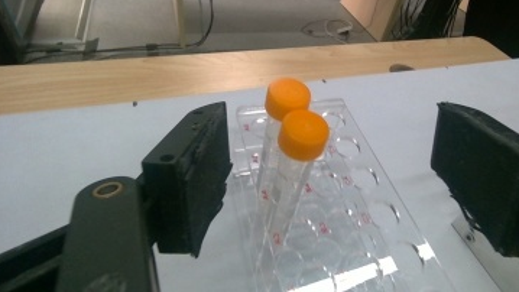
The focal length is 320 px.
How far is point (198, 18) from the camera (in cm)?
175.1
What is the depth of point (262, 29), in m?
1.791
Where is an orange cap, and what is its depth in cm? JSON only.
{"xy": [304, 129], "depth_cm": 12.9}
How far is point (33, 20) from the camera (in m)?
1.342
